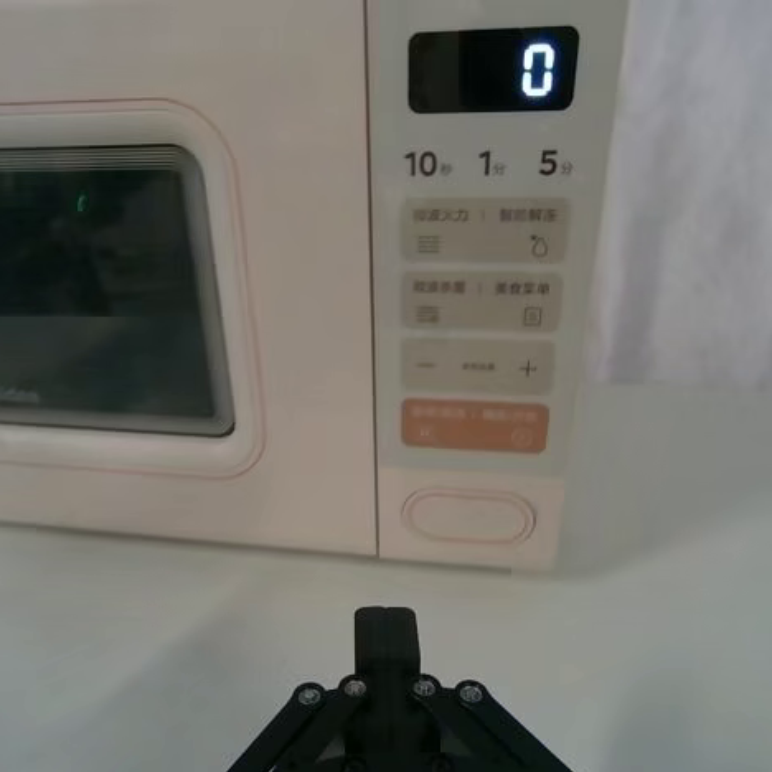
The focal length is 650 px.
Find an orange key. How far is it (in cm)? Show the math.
Position in the image: (477, 426)
Edge pixels: (401, 421), (547, 429)
Size in pixels = √((547 - 401)² + (429 - 421)²) = 146 px
True size ≈ 5.9 cm
Depth = focal length × true size / size in pixels = 650 × 5.9 / 146 = 26.3 cm
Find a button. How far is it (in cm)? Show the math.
Position in the image: (469, 517)
Edge pixels: (403, 513), (533, 519)
Size in pixels = √((533 - 403)² + (519 - 513)²) = 130 px
True size ≈ 5.7 cm
Depth = focal length × true size / size in pixels = 650 × 5.7 / 130 = 28.5 cm
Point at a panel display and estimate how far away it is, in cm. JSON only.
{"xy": [535, 70], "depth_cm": 20.3}
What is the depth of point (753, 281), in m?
0.52
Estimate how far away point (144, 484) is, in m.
0.31
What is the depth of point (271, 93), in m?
0.22
